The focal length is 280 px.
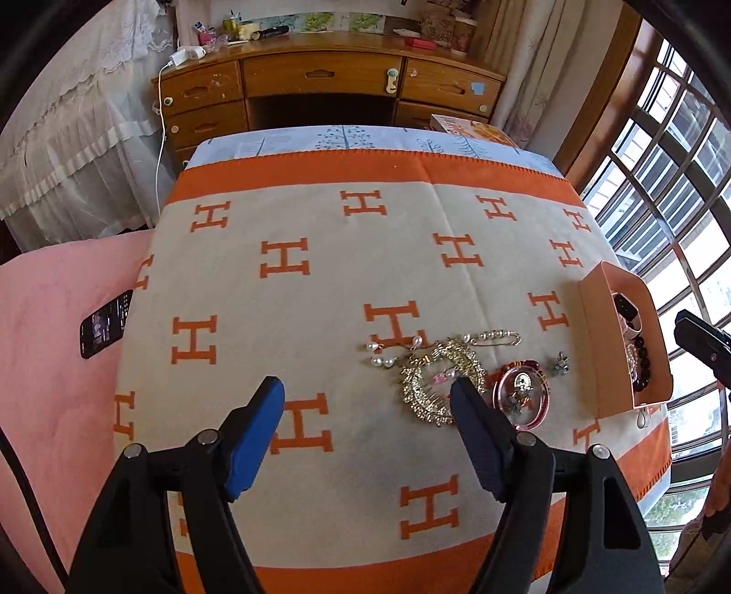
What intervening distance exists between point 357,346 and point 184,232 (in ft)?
0.746

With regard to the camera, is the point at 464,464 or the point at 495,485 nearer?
the point at 495,485

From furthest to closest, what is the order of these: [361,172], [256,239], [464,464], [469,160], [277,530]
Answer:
[469,160], [361,172], [256,239], [464,464], [277,530]

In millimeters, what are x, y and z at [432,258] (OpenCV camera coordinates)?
(67, -50, 265)

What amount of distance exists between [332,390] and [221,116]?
986mm

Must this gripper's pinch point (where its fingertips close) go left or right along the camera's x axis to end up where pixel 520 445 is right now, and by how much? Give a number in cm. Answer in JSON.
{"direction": "right", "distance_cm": 4.8}

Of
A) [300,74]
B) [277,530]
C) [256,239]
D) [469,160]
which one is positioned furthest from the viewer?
[300,74]

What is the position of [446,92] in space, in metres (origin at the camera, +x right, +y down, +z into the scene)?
(0.265, -0.695, 0.674)

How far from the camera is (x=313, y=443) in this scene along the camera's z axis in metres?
0.182

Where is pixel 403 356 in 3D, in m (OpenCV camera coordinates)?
(0.031, 0.037, 0.218)

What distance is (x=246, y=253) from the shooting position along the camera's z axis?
0.819 feet

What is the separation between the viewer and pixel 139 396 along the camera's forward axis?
0.581 ft

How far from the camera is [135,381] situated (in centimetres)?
18.2

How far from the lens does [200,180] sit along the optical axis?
0.976 ft

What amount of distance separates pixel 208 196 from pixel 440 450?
1.182ft

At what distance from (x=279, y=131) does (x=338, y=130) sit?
0.311 feet

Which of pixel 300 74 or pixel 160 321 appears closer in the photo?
pixel 160 321

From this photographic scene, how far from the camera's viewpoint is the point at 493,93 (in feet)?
2.123

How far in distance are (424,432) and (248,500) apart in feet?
0.463

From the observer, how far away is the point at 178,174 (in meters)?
0.881

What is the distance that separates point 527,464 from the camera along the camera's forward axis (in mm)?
60

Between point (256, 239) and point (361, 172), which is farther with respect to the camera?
point (361, 172)

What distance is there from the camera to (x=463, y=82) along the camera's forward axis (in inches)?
24.79

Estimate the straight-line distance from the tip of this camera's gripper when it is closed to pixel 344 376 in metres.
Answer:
0.079

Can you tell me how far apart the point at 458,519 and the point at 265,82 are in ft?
3.454

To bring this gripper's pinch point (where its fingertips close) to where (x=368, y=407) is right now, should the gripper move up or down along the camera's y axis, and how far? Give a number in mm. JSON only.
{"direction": "down", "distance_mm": 37}

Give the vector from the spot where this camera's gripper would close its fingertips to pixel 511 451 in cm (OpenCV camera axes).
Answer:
(4.4, 0.7, -6.3)
